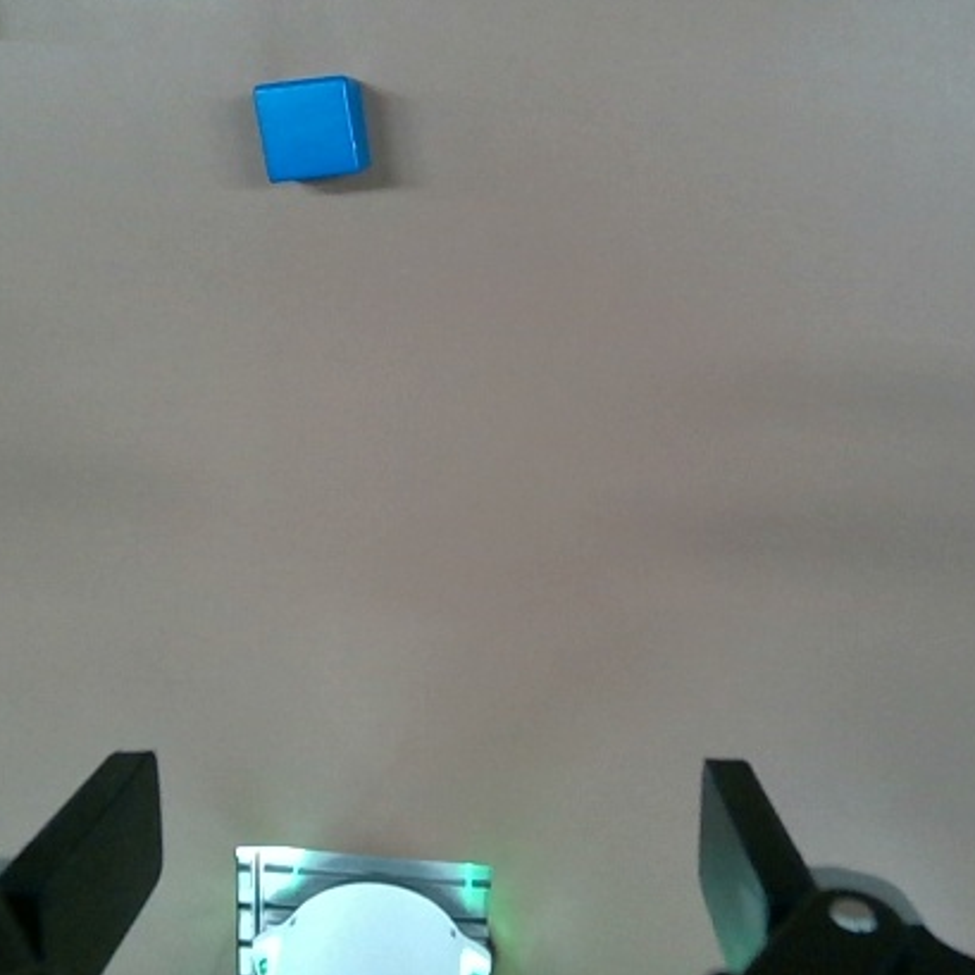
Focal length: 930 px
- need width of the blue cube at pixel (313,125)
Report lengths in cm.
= 5.4
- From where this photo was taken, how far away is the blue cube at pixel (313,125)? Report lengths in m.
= 0.483
